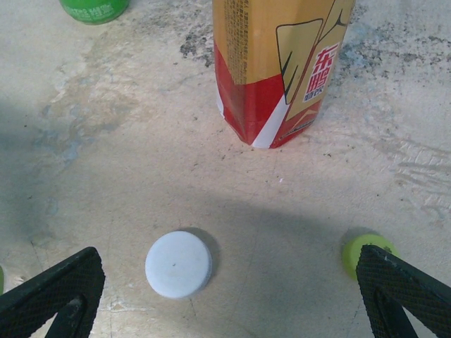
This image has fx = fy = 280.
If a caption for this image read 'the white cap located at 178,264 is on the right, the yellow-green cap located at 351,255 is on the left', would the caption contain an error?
yes
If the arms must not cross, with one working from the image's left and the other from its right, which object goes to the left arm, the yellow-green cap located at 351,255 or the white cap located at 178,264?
the white cap
